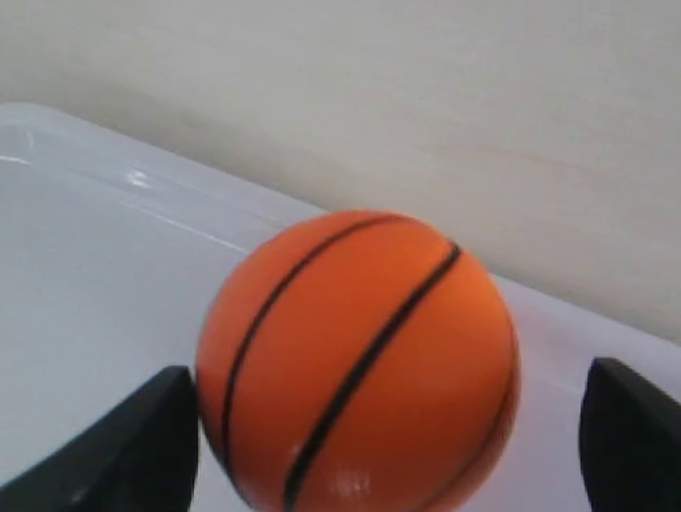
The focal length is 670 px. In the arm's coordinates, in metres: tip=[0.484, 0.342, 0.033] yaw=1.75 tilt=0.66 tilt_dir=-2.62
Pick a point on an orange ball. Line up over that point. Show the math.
Orange ball: pixel (361, 376)
Where the gripper would land: (388, 411)
Error right in the image ≈ 0.004 m
Error up in the image ≈ 0.004 m
Image right, in the arm's axes = (cos(yaw), sin(yaw)) = (cos(1.75), sin(1.75)) = (-0.178, 0.984)
Image up, in the arm's axes = (-sin(yaw), cos(yaw)) = (-0.984, -0.178)
Move = error right · image right + error up · image up = 0.004 · (-0.178, 0.984) + 0.004 · (-0.984, -0.178) = (-0.005, 0.003) m
New position = tip + move = (0.484, 0.342) + (-0.005, 0.003) = (0.479, 0.345) m
Length of the move = √((-0.005)² + 0.003²) = 0.006 m
Lined up before moving (within 0.02 m)? 0.006 < 0.02, so yes
